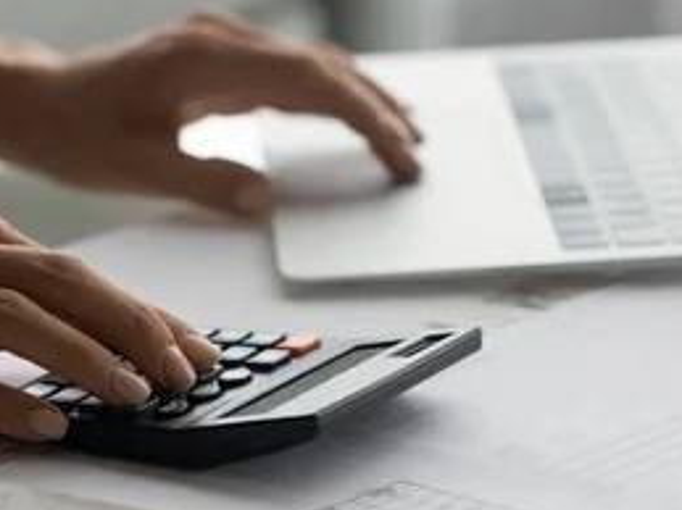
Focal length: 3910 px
<question>Could you work out the distance between the calculator at (x=256, y=395) and the laptop keyboard at (x=670, y=156), in cm? Reply in plain English.</question>
<answer>roughly 27.0 centimetres</answer>
<question>What's the range from the camera to the spot at pixel (x=148, y=508), in cm? Reply in plain English.</question>
<answer>About 97.2 centimetres from the camera.</answer>
<question>i need the depth for the laptop keyboard
Give it in cm. Reply in plain English.</question>
<answer>About 123.7 centimetres from the camera.</answer>
<question>How far into the scene is the calculator, counting from the camera, in cm? Reply in plain English.</question>
<answer>Looks like 100.9 centimetres.</answer>
<question>I want to know how far the spot at pixel (x=643, y=490) is from the camera. Give it in cm. Reply in plain English.</question>
<answer>97.7 centimetres.</answer>
<question>Can you tell how far the spot at pixel (x=161, y=258) is from the camera, in cm? Reply in plain English.</question>
<answer>Depth: 117.1 centimetres.</answer>
<question>Work out how far the spot at pixel (x=251, y=379) is from the camera's viewpoint. Give it in cm. Reply in plain English.</question>
<answer>Somewhere near 102.2 centimetres.</answer>
